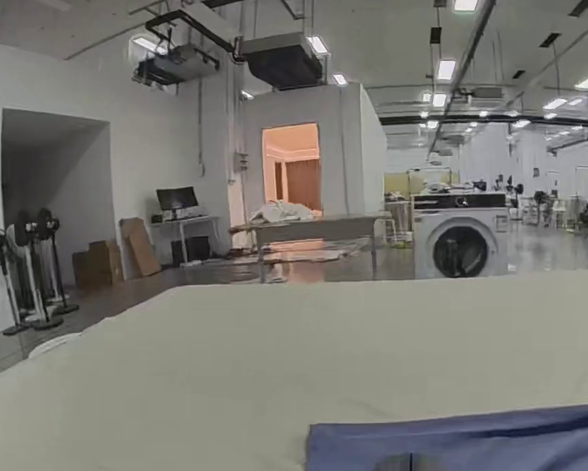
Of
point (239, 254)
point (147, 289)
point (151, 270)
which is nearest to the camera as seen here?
point (147, 289)

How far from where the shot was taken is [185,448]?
0.423m

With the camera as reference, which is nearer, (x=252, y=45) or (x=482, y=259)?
(x=482, y=259)

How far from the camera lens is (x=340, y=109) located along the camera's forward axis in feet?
23.581

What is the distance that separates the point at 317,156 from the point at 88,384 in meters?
7.474

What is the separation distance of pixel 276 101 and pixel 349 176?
2126 millimetres

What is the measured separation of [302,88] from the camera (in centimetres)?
738.3

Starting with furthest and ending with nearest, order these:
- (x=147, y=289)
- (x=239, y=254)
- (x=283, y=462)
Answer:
(x=239, y=254) → (x=147, y=289) → (x=283, y=462)

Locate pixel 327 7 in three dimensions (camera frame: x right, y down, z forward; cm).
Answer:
(41.5, -515.0, 785.8)

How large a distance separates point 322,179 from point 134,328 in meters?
6.624

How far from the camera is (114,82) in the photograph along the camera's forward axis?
5488mm

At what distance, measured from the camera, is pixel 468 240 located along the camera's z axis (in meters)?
2.194

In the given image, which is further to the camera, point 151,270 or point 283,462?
point 151,270

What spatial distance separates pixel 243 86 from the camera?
780.6 cm

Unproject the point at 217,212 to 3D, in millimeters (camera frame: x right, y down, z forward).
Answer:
(-1431, -446, 7182)

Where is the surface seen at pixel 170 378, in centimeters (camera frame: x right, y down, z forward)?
(-22.6, 23.6, 63.1)

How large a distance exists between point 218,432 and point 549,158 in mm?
9005

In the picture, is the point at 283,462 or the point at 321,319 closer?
the point at 283,462

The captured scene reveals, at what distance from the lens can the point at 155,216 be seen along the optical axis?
20.652ft

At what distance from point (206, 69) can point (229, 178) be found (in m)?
2.065

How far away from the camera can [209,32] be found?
5262mm

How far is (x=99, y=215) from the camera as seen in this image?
18.281 ft

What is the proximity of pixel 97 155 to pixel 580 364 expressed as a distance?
6.322 m
